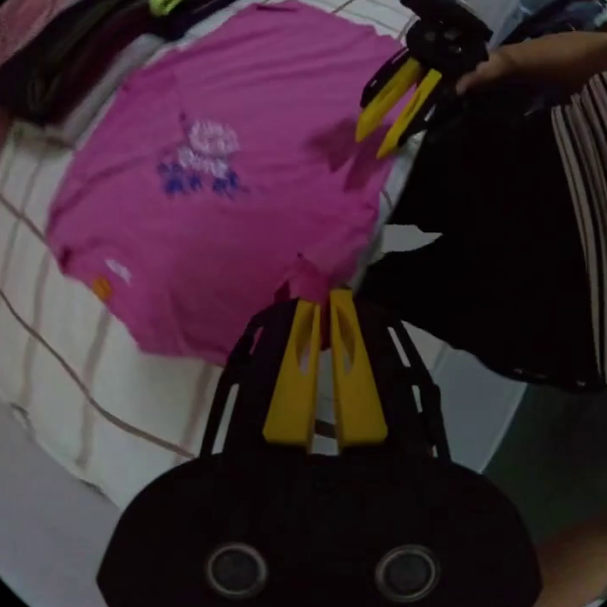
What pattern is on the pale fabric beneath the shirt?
The pale fabric has thin brownish stripes.
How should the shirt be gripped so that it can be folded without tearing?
Pinch it gently by the edge.
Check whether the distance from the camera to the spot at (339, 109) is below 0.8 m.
Yes.
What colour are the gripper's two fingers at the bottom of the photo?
The gripper's fingers are yellow.
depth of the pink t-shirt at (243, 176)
0.33 m.
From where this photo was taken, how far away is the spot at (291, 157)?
0.34 m.
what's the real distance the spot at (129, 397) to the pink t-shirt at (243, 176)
0.40 m.
